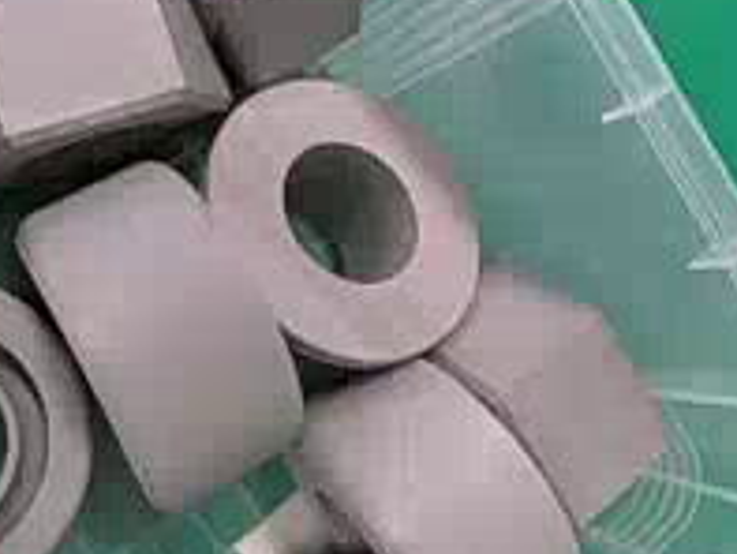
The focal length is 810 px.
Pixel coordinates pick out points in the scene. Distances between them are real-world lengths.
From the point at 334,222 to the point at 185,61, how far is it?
104 millimetres

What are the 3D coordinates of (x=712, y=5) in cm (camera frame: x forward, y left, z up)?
(42.9, -17.4, 14.0)

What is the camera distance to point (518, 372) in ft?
0.851

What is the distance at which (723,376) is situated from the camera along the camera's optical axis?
254 millimetres

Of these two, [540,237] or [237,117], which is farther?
[540,237]

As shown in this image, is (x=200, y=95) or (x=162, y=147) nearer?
(x=200, y=95)

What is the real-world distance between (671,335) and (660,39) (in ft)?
0.699

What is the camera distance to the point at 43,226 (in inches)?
8.48

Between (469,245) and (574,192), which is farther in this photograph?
(469,245)

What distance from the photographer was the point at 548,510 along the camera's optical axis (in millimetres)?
246

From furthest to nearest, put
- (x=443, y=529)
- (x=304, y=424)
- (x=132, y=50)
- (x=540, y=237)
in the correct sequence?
(x=540, y=237), (x=304, y=424), (x=443, y=529), (x=132, y=50)

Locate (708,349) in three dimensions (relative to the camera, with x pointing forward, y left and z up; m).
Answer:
(0.253, -0.099, -0.021)

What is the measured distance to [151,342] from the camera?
0.203 meters

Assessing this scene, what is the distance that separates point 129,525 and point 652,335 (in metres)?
0.194

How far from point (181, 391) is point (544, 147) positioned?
13.0cm

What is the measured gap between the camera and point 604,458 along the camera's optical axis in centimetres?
26.6

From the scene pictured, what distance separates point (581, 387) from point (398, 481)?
6.8cm

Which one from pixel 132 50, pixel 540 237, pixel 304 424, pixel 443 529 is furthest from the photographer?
pixel 540 237

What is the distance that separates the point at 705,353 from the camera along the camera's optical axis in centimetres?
25.5

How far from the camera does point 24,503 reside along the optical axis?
23.3 centimetres

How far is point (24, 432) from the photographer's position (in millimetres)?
237

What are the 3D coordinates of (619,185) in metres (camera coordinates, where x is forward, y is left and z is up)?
(0.238, -0.070, 0.026)

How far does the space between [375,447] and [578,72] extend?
0.393 feet
